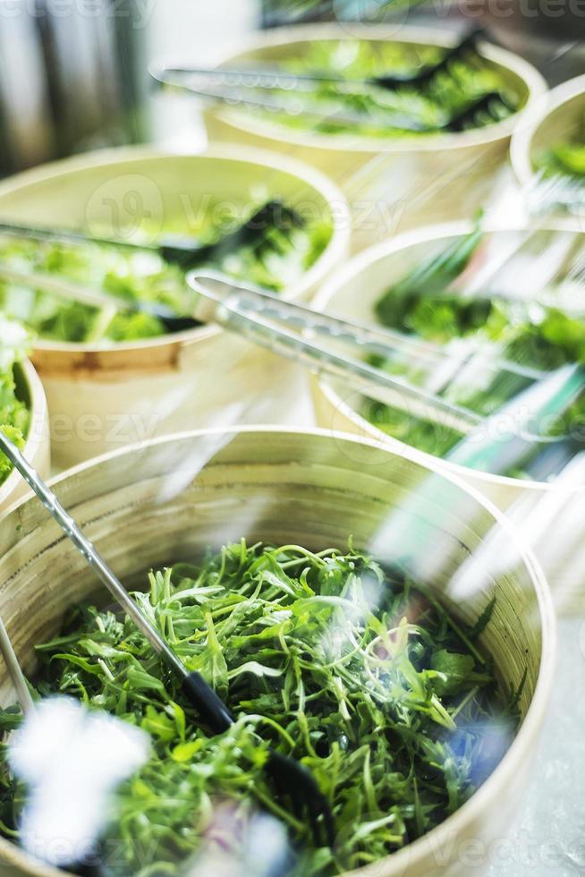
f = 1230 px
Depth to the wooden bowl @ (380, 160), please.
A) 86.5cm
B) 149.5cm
A)
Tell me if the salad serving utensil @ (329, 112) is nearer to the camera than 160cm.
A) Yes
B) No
A)
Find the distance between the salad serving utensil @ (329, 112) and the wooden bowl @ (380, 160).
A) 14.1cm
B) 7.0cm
A)
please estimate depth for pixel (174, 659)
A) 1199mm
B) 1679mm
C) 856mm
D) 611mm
D)
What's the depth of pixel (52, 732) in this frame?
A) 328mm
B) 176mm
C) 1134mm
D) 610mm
D)
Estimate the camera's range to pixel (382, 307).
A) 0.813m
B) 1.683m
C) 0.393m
A)
